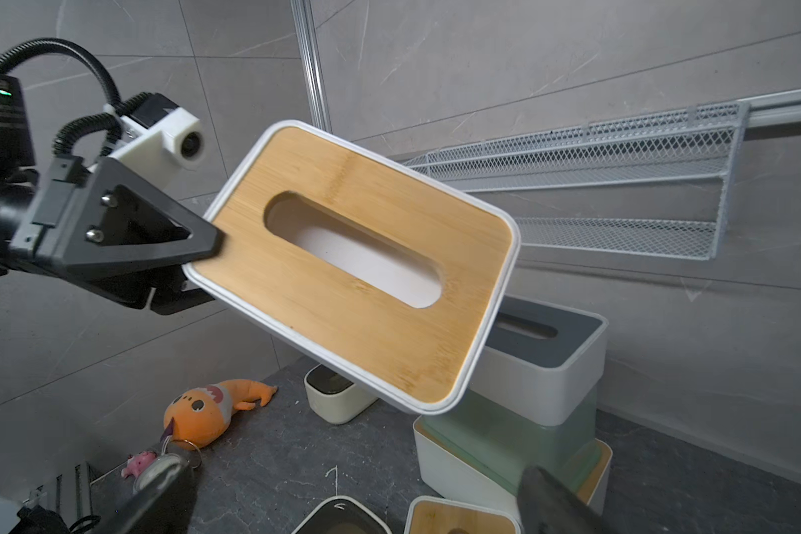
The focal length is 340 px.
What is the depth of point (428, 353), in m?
0.174
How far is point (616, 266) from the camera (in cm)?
51.7
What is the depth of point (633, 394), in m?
0.558
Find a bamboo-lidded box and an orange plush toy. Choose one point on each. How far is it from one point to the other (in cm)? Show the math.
Bamboo-lidded box: at (366, 261), depth ≈ 21.0 cm
Orange plush toy: at (200, 412), depth ≈ 61.9 cm
Offset in the image plane ≈ 37.6 cm
Depth offset = 61.9 − 21.0 = 40.9 cm
Total distance = √(offset in the image plane² + depth offset²) = √(37.6² + 40.9²) = 55.6 cm
